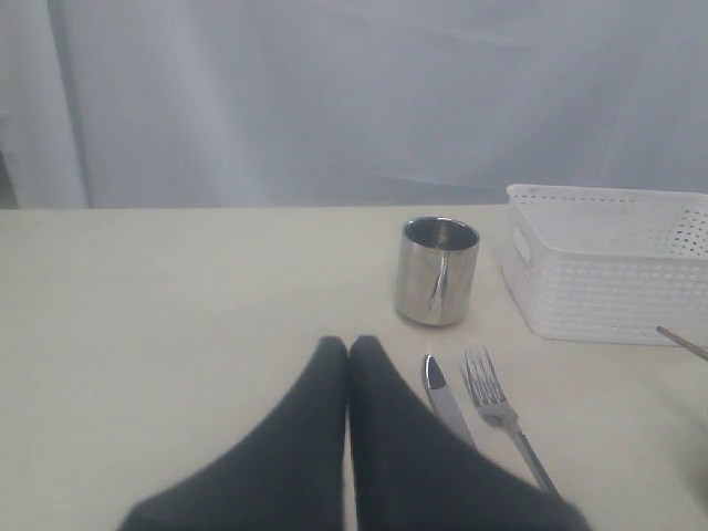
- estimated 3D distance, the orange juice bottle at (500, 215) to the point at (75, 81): not in view
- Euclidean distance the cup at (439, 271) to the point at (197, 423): 22.0 centimeters
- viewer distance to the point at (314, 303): 51.6 centimeters
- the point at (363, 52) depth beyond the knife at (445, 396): 42.0 centimeters
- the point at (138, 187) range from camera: 87.5 centimeters
